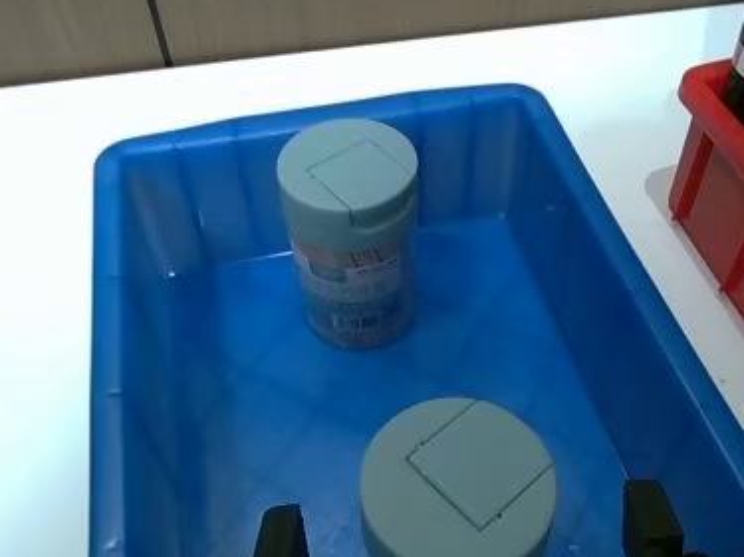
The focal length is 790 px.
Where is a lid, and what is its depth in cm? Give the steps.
Position in the image: (457, 472)
Edge pixels: (362, 504), (554, 504)
Apparent size = 554 − 362 = 192 px
Actual size ≈ 4.5 cm
Distance = focal length × actual size / apparent size = 790 × 4.5 / 192 = 18.5 cm
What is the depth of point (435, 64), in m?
0.465
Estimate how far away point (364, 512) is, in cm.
18.4
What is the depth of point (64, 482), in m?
0.280
